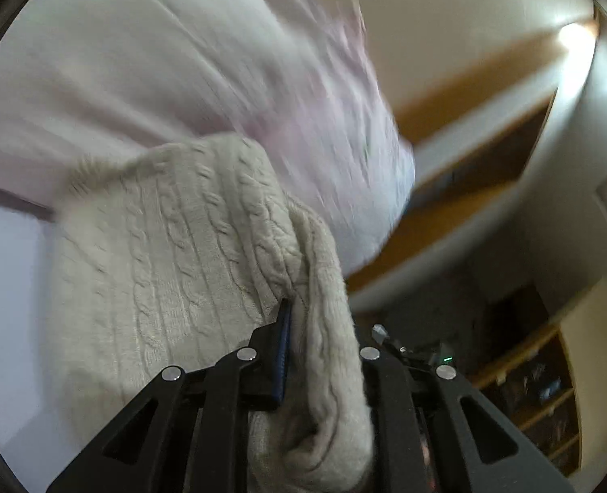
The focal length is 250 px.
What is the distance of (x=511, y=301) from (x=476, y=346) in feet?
2.765

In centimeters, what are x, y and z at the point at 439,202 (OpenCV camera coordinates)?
(101.3, -32.9, 164.3)

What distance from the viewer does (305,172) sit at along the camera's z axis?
33.1cm

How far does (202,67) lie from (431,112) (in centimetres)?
56.7

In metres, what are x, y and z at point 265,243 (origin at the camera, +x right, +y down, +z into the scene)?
(-0.018, -0.001, 0.118)

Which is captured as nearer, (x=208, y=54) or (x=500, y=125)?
(x=208, y=54)

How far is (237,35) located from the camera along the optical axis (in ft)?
0.502

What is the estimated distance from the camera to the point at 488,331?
2740 millimetres

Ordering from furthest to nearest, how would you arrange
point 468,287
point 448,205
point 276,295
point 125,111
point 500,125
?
1. point 468,287
2. point 448,205
3. point 500,125
4. point 125,111
5. point 276,295

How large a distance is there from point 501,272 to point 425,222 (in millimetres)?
2093

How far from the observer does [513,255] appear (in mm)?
2464

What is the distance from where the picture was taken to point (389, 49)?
1.125 feet

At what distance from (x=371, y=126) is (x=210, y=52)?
27.5cm

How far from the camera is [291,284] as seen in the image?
11.2 centimetres

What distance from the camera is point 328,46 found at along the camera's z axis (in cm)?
23.7

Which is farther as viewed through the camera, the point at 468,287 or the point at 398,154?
the point at 468,287

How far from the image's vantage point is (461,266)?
299.5 centimetres
